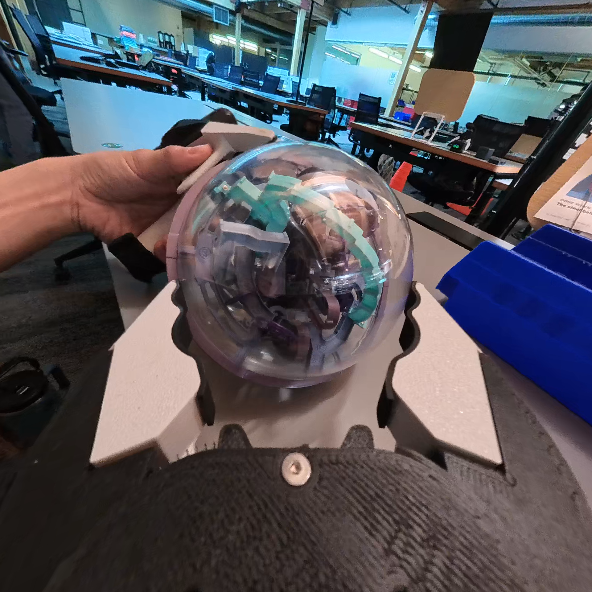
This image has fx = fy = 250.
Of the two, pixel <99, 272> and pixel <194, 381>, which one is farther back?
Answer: pixel <99, 272>
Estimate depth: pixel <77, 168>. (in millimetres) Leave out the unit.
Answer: 190
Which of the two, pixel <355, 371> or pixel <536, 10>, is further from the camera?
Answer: pixel <536, 10>
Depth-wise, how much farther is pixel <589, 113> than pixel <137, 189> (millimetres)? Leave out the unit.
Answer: 384
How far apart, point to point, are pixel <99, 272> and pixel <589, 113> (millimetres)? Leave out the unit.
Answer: 1882
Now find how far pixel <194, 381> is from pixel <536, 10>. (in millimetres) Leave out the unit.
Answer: 7865
